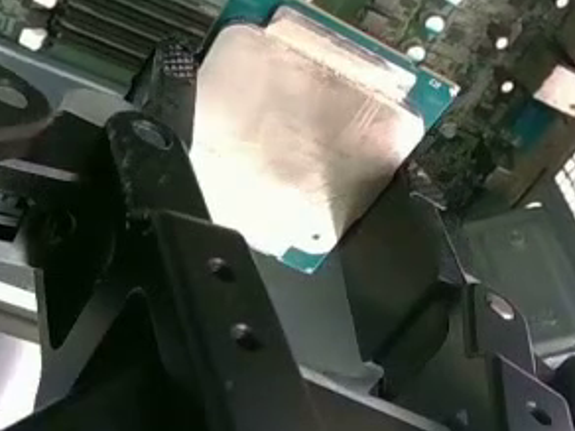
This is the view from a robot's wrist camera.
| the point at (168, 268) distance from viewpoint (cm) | 8.2 |
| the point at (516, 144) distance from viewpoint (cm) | 36.6 |
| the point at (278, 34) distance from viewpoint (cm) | 14.0 |
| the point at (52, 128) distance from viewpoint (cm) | 10.8 |
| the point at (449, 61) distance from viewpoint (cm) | 34.6 |
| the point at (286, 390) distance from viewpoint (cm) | 7.4 |
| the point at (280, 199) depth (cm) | 14.9 |
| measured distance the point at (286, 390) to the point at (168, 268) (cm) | 1.8 |
